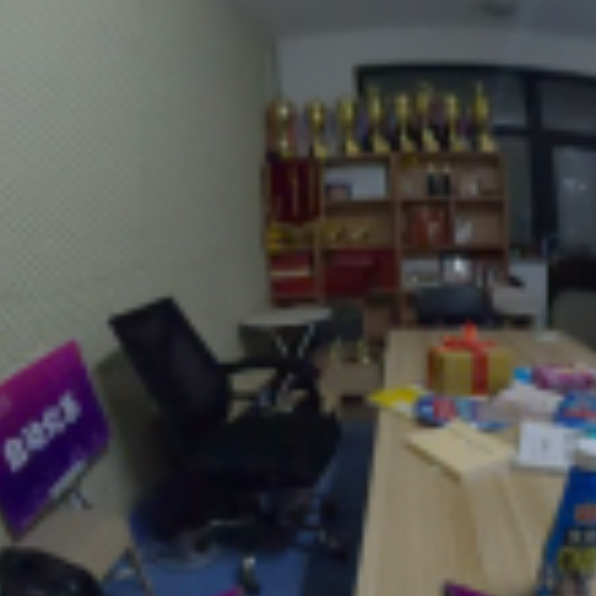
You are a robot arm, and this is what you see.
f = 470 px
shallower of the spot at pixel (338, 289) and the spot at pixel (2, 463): The spot at pixel (2, 463).
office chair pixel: (219, 392)
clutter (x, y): (544, 403)
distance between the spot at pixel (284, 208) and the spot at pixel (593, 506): 341 centimeters.
